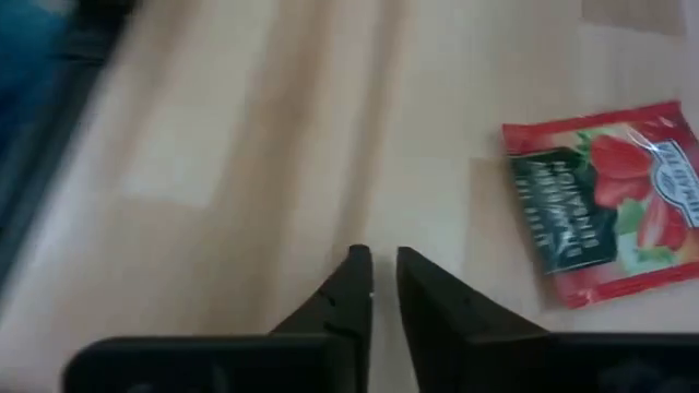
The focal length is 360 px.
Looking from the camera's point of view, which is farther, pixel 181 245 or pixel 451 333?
pixel 181 245

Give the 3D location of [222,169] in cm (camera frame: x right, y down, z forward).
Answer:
(-4.4, -1.0, 12.1)

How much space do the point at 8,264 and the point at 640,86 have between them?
22.8 cm

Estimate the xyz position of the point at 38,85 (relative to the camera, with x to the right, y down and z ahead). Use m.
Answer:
(-0.114, -0.042, 0.128)

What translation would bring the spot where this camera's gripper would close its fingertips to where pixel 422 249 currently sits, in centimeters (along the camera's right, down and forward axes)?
(1.2, -0.3, 0.2)

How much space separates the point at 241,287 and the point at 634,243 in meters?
0.12

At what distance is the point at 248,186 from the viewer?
0.12 meters

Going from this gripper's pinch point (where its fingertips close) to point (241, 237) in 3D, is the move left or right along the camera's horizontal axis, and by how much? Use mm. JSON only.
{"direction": "left", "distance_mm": 42}

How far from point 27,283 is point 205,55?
0.09m

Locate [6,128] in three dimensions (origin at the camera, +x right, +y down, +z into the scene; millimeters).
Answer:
(-120, -25, 122)

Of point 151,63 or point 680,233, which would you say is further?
point 151,63

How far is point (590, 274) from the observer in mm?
106

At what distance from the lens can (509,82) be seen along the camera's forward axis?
0.14 metres

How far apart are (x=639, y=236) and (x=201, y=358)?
0.430 feet

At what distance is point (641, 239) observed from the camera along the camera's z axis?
0.364 feet

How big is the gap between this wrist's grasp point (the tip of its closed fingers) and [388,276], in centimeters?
0.6

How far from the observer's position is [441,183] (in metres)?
0.12

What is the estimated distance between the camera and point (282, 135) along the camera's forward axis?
0.13 meters

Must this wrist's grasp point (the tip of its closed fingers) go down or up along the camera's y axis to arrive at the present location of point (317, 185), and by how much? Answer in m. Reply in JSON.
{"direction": "up", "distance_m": 0.023}

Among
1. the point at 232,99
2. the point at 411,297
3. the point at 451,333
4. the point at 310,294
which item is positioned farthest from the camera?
the point at 232,99

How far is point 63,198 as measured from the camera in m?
0.11

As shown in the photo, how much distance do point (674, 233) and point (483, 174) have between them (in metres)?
0.06

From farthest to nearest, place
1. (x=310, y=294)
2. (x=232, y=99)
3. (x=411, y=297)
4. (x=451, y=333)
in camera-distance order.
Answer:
1. (x=232, y=99)
2. (x=310, y=294)
3. (x=411, y=297)
4. (x=451, y=333)

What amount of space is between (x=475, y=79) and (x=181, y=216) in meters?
0.12

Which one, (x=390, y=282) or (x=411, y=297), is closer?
(x=411, y=297)

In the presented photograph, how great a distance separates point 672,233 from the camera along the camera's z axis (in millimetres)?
112

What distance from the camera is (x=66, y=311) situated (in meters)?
0.09
